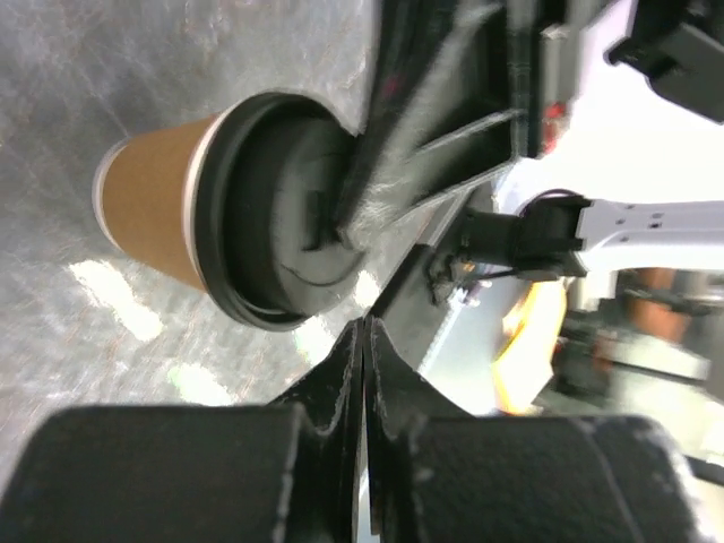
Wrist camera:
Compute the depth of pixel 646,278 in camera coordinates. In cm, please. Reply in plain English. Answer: The camera sees pixel 646,278 at a depth of 134.7 centimetres.
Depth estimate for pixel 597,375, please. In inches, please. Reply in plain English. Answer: Along the camera's viewing axis, pixel 597,375 is 150.6 inches out.
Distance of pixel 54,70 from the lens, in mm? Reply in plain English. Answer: Seen from the camera, pixel 54,70 lies at a depth of 180 millimetres.
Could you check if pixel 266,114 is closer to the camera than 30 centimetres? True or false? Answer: True
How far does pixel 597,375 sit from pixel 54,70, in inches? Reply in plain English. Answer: Measured in 3D, the distance from pixel 54,70 to pixel 597,375 is 170.3 inches.
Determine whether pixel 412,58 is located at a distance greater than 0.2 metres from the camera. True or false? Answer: False
